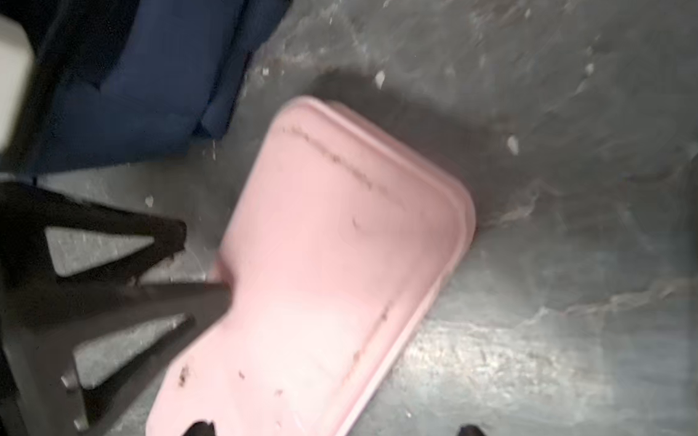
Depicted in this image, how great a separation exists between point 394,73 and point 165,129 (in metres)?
0.107

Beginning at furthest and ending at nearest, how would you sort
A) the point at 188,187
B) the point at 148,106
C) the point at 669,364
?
1. the point at 188,187
2. the point at 148,106
3. the point at 669,364

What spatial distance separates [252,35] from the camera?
18.4 cm

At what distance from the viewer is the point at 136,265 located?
0.192m

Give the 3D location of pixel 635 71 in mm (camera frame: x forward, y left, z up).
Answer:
(137, -94, 45)

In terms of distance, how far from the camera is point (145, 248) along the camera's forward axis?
0.645ft

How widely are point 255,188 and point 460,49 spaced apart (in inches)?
3.82

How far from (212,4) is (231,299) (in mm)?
113

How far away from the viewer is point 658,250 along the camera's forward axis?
14.1 cm

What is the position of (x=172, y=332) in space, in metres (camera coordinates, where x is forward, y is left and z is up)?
(0.166, 0.071, -0.043)

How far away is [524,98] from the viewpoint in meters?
0.152

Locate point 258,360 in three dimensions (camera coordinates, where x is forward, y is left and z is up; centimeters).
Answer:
(18.1, 4.0, -5.8)

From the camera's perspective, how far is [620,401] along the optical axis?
151mm

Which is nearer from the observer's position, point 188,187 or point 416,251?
point 416,251

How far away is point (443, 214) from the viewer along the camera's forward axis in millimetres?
144

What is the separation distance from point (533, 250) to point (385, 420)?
99 millimetres

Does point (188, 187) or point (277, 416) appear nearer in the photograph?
point (277, 416)

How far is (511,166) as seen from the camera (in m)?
0.157

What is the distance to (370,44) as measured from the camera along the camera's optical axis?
0.174 m

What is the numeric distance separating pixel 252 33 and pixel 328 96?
43 millimetres

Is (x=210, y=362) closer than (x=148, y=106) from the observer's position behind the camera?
No

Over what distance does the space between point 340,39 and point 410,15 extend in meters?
0.032

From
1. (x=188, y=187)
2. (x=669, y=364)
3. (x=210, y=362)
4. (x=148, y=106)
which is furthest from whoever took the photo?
(x=188, y=187)
